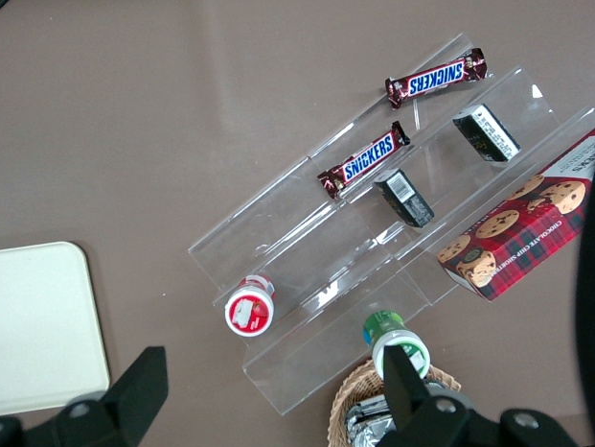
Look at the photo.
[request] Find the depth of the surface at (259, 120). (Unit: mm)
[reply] 562 mm
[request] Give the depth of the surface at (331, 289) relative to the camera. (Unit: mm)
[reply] 531 mm
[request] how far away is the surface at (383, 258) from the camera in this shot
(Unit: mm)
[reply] 521 mm
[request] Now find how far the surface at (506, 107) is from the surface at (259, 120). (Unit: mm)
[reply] 346 mm
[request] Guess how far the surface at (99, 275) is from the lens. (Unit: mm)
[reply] 584 mm
